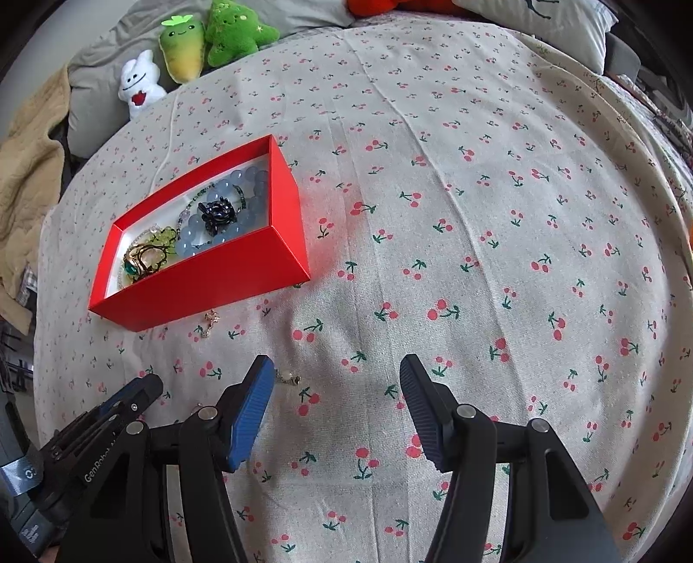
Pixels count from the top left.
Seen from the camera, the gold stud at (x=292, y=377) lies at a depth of 149 mm.
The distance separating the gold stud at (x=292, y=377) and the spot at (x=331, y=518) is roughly 86 mm.
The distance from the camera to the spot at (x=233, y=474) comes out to 125 mm.
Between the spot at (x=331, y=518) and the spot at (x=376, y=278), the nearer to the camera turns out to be the spot at (x=331, y=518).
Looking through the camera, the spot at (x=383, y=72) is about 257 mm away.
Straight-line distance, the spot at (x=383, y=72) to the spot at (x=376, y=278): 301 mm.
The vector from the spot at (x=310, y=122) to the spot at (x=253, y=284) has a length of 180 mm.
